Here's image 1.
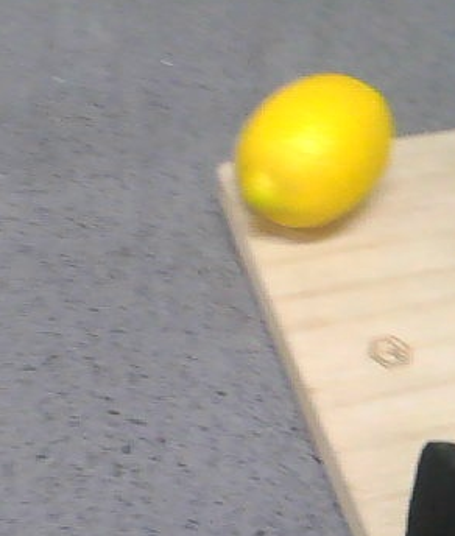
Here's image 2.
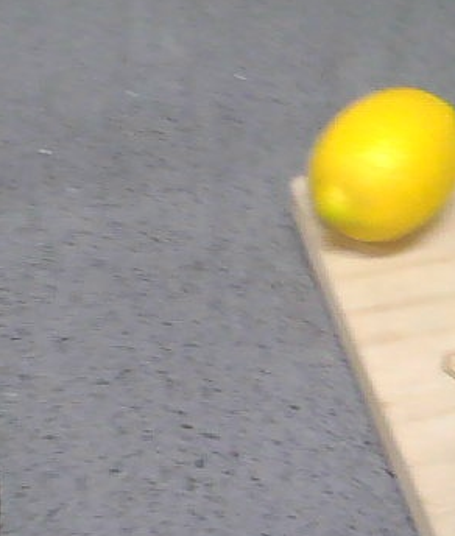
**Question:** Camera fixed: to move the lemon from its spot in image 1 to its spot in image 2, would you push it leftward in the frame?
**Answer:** no

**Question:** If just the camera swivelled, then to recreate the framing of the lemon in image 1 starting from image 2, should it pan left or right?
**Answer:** right

